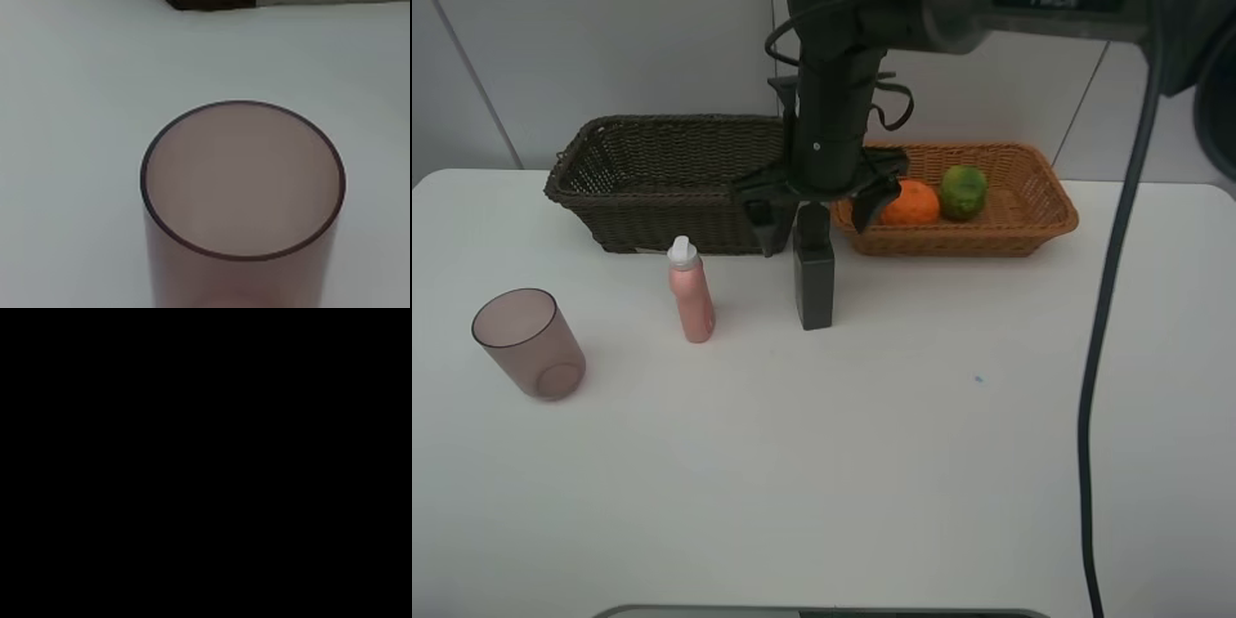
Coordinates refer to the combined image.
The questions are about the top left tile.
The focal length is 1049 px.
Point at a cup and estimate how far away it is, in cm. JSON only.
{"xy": [241, 234], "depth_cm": 41.3}
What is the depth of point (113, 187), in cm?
47.4
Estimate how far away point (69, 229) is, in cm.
45.9
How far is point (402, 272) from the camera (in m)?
0.448
